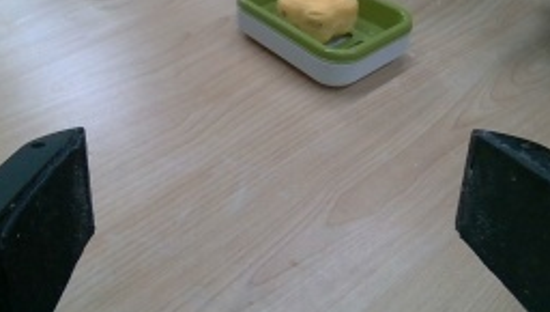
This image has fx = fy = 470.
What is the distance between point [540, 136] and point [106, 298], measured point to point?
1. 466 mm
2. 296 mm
2
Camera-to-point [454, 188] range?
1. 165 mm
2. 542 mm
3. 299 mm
3
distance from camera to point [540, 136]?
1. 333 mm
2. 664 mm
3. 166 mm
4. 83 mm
1
